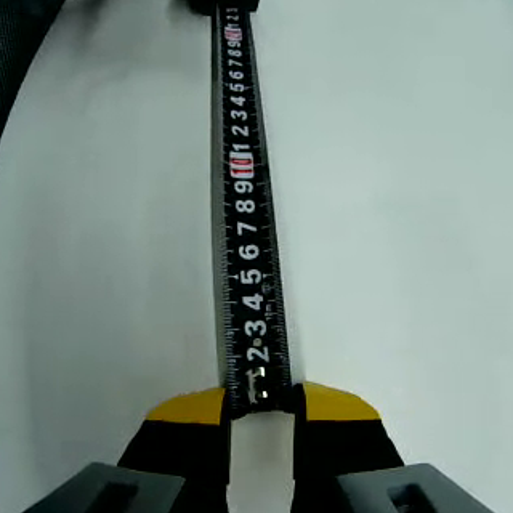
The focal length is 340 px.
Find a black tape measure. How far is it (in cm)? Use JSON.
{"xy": [249, 284], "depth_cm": 11.9}
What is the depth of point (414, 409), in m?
0.121
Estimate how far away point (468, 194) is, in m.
0.158
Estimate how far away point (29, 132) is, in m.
0.172
